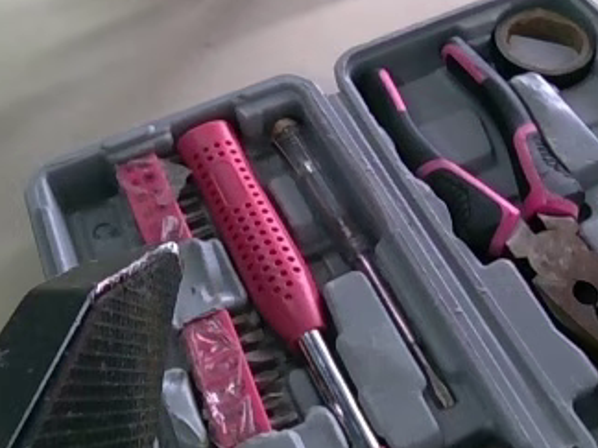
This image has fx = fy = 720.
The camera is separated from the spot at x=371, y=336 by 23.3cm.
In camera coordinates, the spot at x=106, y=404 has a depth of 7.7cm.
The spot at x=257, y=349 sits 24.4cm from the camera.
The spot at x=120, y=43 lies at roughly 35.3cm from the camera.
